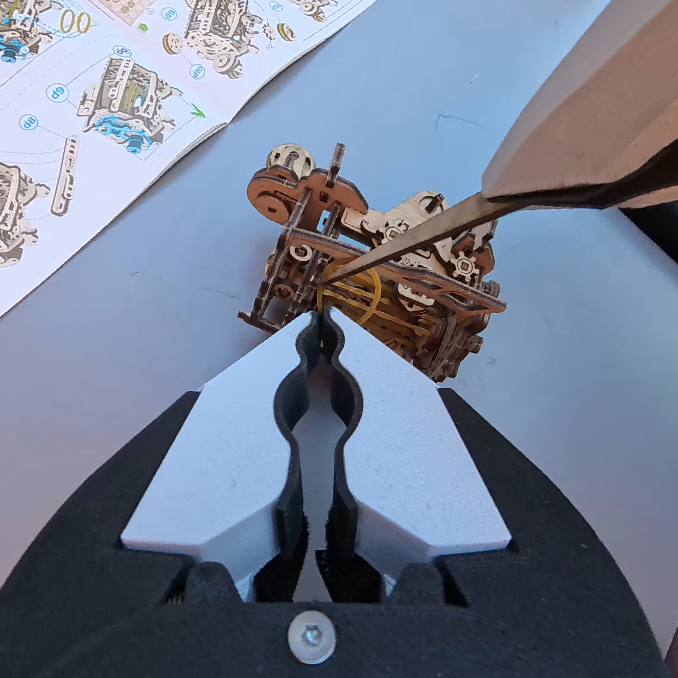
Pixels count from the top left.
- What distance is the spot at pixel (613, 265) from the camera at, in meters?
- 0.263 m
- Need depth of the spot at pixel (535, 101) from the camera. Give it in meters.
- 0.073 m
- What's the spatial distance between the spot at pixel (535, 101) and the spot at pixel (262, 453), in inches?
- 3.1 in
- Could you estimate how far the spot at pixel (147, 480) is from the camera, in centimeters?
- 7.3 cm
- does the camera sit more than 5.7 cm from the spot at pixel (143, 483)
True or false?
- true
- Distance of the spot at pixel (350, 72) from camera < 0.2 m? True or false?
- false
